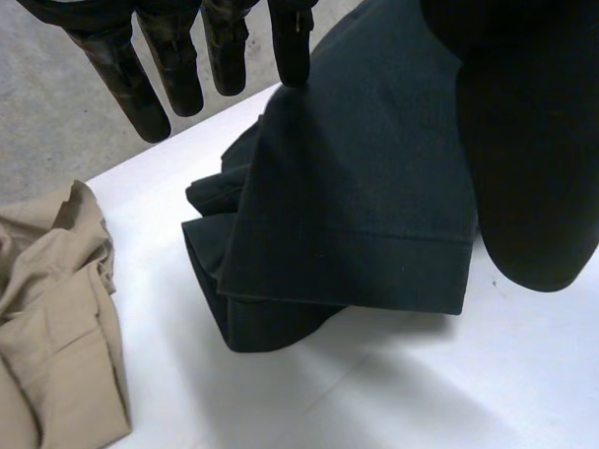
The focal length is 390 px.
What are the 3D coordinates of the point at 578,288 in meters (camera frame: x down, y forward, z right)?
(0.032, 0.193, 0.142)

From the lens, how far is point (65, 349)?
0.247 metres

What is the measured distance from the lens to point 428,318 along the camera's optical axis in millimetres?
202

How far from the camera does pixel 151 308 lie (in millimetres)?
272

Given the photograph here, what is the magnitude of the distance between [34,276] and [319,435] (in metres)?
0.282

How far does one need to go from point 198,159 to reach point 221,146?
0.123 ft

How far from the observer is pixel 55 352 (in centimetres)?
24.7

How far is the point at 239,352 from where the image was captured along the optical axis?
21.9 centimetres

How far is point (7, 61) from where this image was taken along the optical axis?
0.496m

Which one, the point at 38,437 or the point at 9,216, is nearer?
the point at 38,437

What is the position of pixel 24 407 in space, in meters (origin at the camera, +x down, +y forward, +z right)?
(0.099, 0.208, -0.149)

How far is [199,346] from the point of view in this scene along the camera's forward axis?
0.232 metres

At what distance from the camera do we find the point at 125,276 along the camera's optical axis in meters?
0.316

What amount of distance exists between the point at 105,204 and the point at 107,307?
0.236 m

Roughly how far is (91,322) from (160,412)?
9.6cm

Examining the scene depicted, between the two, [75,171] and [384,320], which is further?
[75,171]

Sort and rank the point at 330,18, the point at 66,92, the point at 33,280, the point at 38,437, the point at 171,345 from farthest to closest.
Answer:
the point at 330,18
the point at 66,92
the point at 33,280
the point at 171,345
the point at 38,437

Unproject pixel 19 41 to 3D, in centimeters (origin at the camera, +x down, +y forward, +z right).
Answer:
(-23.4, 49.7, -35.8)

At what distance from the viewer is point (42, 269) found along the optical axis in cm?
32.8

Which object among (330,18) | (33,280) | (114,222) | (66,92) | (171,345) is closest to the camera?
(171,345)

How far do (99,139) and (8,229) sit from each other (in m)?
0.244

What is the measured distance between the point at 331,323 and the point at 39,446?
158 mm

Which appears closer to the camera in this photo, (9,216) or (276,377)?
(276,377)
